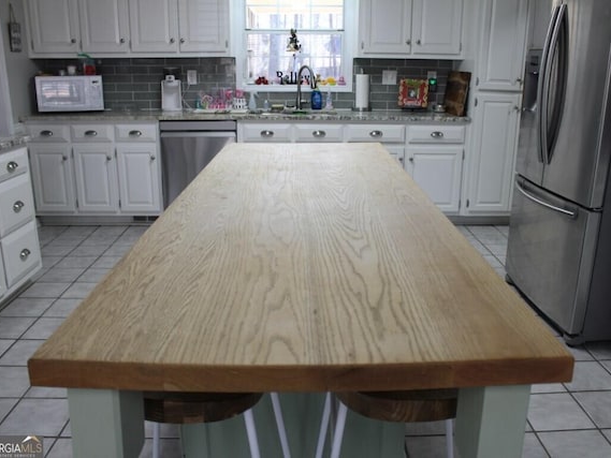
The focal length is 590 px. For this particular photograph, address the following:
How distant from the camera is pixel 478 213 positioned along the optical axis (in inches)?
190

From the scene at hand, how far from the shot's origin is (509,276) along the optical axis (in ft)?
11.7

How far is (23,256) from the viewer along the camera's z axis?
11.1ft

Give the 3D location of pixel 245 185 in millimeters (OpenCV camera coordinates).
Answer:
(-220, -161, 2162)

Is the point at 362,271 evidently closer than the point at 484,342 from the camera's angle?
No

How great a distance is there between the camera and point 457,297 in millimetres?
1165

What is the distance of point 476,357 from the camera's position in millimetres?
945

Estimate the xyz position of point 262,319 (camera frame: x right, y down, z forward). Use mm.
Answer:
(-77, 162, 1063)

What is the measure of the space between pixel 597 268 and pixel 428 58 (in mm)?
2700

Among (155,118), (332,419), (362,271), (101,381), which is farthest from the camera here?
(155,118)

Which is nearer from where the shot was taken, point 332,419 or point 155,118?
point 332,419

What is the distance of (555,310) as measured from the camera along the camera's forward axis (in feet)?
9.67

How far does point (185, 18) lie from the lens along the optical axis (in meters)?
4.73

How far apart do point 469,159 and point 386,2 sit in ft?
4.64

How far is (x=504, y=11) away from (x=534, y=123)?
63.7 inches

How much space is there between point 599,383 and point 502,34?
2.84m

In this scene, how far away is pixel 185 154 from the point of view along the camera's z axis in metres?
4.66

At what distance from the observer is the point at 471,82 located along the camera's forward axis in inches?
180

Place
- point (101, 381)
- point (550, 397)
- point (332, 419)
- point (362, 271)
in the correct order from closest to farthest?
1. point (101, 381)
2. point (362, 271)
3. point (332, 419)
4. point (550, 397)

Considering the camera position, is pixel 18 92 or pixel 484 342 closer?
pixel 484 342

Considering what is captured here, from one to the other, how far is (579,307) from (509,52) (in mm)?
2407

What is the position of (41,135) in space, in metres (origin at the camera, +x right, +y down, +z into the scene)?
(-2.06, -0.73, 4.64)

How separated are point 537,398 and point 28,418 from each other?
203cm
